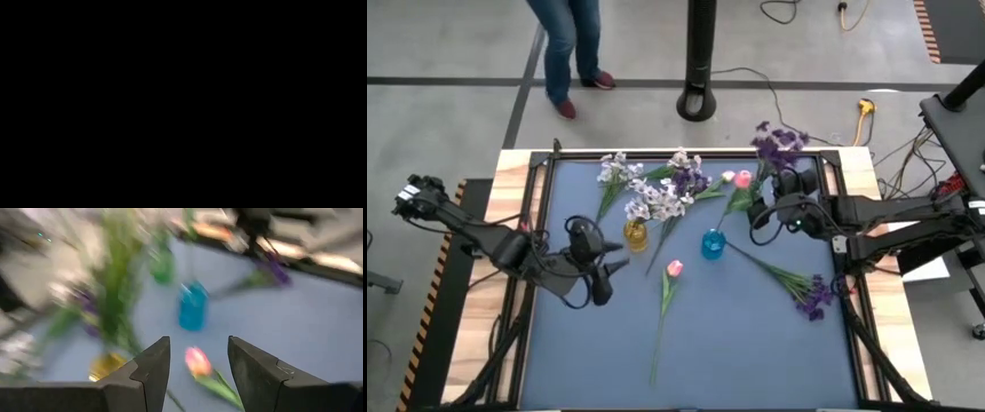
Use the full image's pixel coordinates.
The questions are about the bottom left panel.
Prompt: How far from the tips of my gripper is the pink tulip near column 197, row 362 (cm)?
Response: 22.9 centimeters

